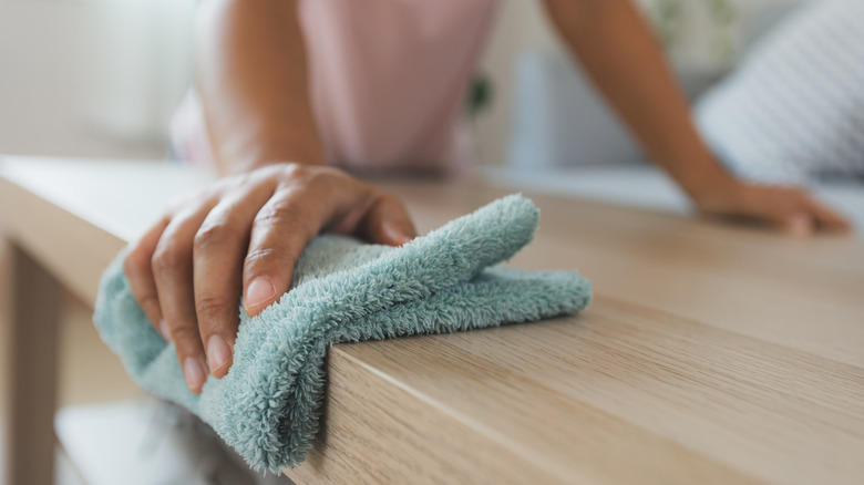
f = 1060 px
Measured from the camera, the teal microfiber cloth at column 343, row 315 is 42.8 cm away.
